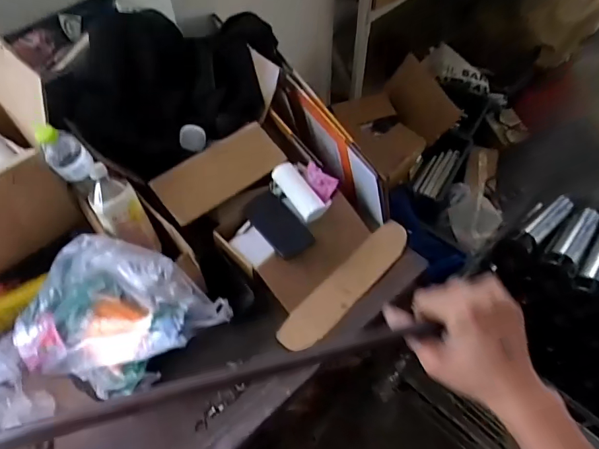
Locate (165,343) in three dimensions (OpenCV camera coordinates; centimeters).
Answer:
(-22.8, 20.1, 73.3)

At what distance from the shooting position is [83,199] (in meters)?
0.85

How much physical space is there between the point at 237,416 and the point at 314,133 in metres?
0.65

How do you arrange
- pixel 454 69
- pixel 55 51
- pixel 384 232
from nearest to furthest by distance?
pixel 384 232, pixel 55 51, pixel 454 69

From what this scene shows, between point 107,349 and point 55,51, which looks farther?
point 55,51

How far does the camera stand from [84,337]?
77.9cm

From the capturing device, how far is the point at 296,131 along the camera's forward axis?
1.06 metres

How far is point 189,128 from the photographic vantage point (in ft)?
3.02

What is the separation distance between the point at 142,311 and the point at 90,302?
0.340ft

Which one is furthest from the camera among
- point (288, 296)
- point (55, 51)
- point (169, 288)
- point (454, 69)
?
point (454, 69)

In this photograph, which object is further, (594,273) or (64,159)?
(594,273)

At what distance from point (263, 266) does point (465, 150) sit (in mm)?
1418

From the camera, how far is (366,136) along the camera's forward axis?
5.799 ft

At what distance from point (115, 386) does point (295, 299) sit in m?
0.36

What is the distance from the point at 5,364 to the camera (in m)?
0.72

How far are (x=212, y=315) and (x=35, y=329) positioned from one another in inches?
12.95

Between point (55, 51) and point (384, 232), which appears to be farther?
point (55, 51)

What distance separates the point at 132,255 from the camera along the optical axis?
72.1 centimetres

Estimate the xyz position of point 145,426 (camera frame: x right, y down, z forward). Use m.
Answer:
(-0.267, 0.349, 0.745)

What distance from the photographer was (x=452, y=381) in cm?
38.9

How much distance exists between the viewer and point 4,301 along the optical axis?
810 millimetres

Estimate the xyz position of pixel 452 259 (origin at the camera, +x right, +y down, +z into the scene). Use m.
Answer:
(0.552, 0.128, 1.613)

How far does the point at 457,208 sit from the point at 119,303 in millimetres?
1369
